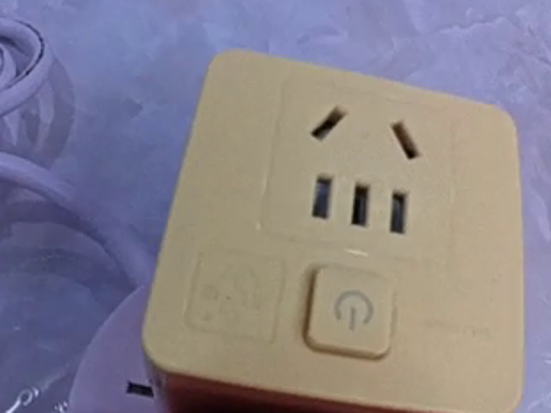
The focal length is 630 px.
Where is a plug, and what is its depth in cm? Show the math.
Pixel: (336, 292)
Edge pixels: (167, 223), (521, 294)
Apparent size = sqrt((521 - 167)^2 + (294 - 223)^2) = 361 px
Physical size: about 5.8 cm
Distance = focal length * physical size / apparent size = 630 * 5.8 / 361 = 10.1 cm
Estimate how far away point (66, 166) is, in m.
0.191
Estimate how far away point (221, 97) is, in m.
0.105
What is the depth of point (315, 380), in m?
0.088
